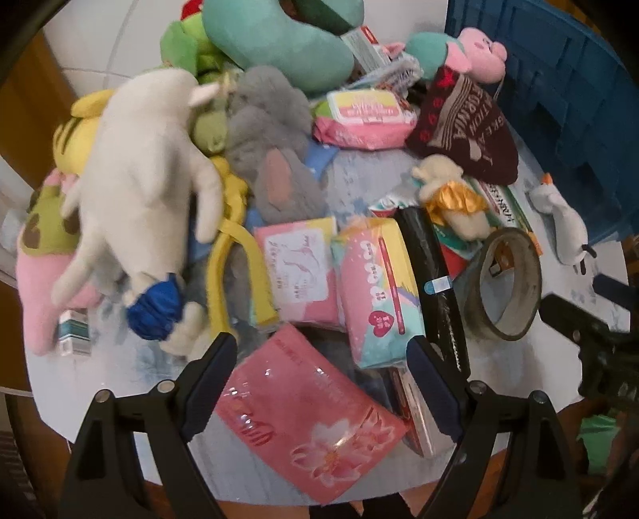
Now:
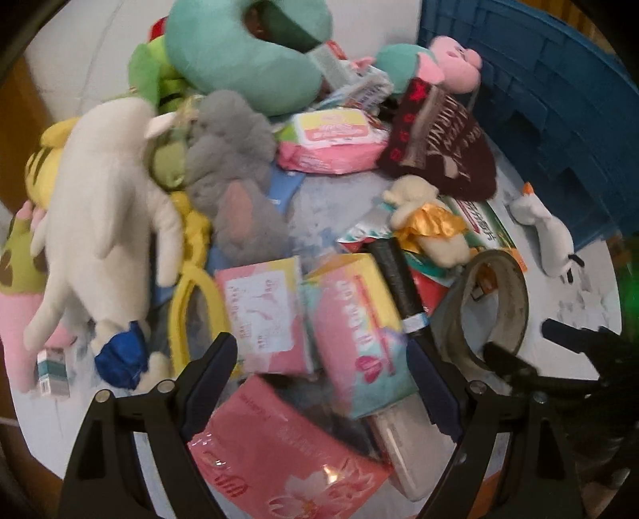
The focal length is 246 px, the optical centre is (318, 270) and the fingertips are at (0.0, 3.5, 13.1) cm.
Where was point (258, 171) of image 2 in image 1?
[296, 142]
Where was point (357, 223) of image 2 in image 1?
[387, 195]
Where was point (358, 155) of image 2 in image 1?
[388, 133]
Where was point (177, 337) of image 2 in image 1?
[215, 288]
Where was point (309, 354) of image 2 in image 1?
[340, 305]
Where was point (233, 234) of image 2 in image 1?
[272, 197]
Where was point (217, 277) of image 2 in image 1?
[256, 233]
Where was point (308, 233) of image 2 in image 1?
[341, 200]
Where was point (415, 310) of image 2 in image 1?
[440, 273]
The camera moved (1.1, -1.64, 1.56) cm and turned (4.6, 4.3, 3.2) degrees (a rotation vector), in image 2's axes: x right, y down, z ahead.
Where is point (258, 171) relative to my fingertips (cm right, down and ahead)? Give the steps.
Same point in image 1: (296, 142)
Lens distortion: too large to triangulate
Depth ≈ 21.4 cm
Right of the camera ≈ -5.7 cm
Down from the camera ≈ -9.3 cm
Offset = (right, down, depth) - fingertips = (-5.7, -9.3, 21.4) - (0.0, 3.5, 13.1) = (-5.7, -12.8, 8.3) cm
Between the fingers? no
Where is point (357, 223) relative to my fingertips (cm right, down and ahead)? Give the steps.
Same point in image 1: (387, 195)
Lens distortion: too large to triangulate
Depth ≈ 22.5 cm
Right of the camera = (x - centre x) * depth / focal length = (357 - 318) * 22.5 / 246 = 3.6 cm
Down from the camera = (y - centre y) * depth / focal length = (223 - 270) * 22.5 / 246 = -4.3 cm
Offset = (right, down, depth) - fingertips = (3.6, -4.3, 22.5) - (0.0, 3.5, 13.1) = (3.6, -7.8, 9.4) cm
Between the fingers? no
